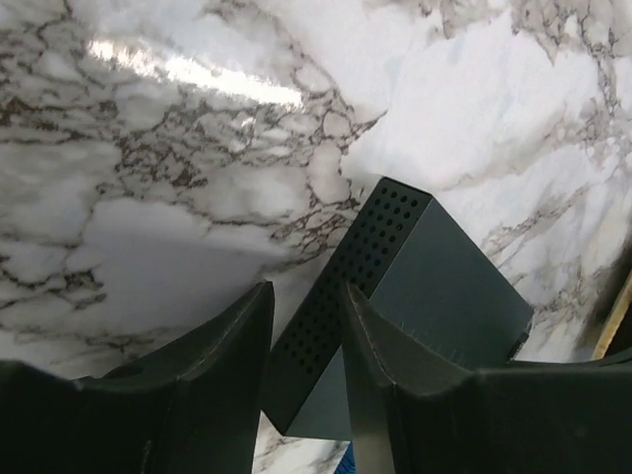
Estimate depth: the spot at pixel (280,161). 13.6 centimetres
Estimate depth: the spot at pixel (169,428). 6.2 centimetres
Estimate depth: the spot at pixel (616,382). 3.3 centimetres
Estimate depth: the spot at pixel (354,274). 15.8 centimetres
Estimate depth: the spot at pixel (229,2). 10.8 centimetres
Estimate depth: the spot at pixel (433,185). 19.0 centimetres
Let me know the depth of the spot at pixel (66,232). 10.5 centimetres
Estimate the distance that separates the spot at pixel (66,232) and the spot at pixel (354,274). 9.3 centimetres
